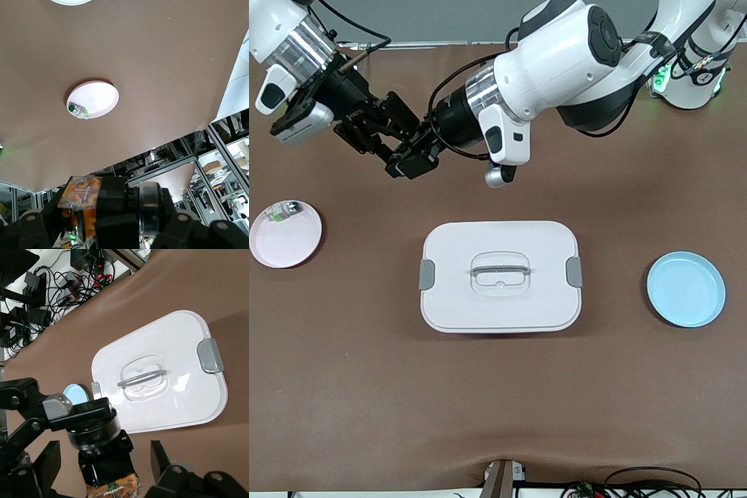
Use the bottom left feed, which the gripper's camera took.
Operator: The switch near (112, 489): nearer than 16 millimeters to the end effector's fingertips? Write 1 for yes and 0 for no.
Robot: 0
